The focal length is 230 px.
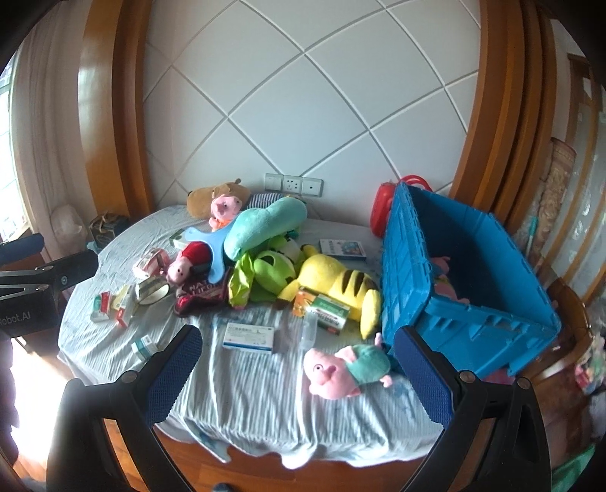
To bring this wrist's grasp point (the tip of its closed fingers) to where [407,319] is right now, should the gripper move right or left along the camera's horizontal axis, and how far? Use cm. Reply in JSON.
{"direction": "right", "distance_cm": 18.8}

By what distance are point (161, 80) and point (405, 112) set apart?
3.633ft

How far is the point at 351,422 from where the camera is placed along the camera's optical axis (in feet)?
1.333

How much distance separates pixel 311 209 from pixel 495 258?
2.689 feet

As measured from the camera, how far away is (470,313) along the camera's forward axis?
0.302m

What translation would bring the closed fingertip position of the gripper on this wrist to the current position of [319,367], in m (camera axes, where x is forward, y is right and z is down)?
(0.324, 0.042, 0.192)

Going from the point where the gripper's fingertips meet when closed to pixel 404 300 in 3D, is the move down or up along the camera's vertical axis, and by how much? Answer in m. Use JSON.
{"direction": "down", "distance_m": 0.039}

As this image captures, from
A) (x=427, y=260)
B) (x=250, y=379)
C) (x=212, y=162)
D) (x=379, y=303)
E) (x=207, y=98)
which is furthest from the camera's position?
(x=212, y=162)

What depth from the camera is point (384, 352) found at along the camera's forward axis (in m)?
0.492

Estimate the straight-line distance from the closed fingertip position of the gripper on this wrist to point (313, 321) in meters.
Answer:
0.443

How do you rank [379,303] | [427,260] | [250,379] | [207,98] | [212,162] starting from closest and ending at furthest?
[427,260] → [250,379] → [379,303] → [207,98] → [212,162]

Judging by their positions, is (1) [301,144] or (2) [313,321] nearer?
(2) [313,321]

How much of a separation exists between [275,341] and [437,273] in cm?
57.9

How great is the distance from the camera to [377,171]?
0.941 m

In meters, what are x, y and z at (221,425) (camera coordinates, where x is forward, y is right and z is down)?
(0.378, -0.162, 0.349)

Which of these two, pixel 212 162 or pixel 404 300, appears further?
pixel 212 162

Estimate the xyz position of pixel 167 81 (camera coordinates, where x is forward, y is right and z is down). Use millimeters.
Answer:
(711, -604, -813)

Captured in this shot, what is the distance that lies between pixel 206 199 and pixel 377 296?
30.07 inches

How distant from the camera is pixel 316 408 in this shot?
43.2 cm

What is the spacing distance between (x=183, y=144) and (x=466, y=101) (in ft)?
4.356

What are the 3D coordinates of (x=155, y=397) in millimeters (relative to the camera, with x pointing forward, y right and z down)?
(64, -54, 52)

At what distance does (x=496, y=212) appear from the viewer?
813 millimetres

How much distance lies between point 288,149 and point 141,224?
76.7 cm

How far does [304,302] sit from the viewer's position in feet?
1.978

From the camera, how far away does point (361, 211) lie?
106.6 cm

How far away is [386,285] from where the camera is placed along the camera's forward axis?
0.547 meters

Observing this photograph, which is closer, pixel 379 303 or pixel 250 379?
pixel 250 379
